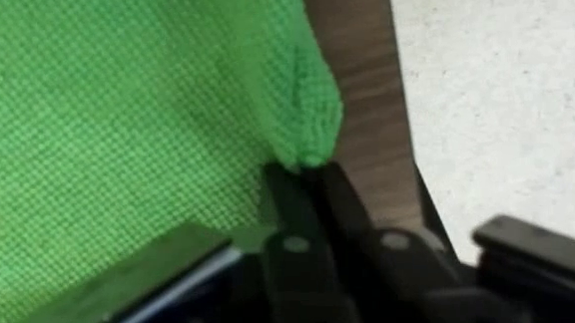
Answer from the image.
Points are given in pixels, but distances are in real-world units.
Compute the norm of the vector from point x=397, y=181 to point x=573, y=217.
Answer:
approx 100.0 cm
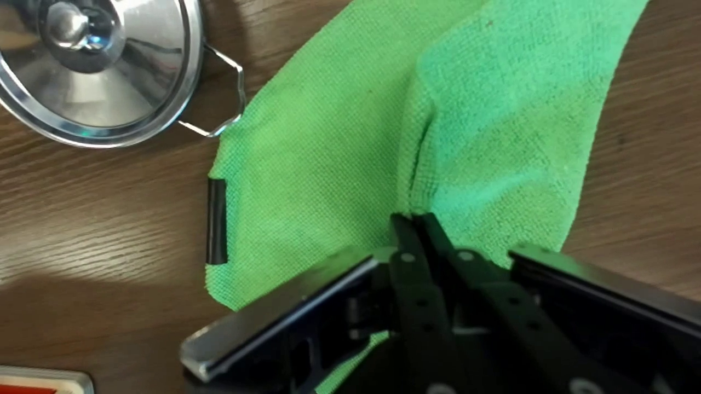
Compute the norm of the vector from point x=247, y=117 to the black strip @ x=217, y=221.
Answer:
approx 5.8 cm
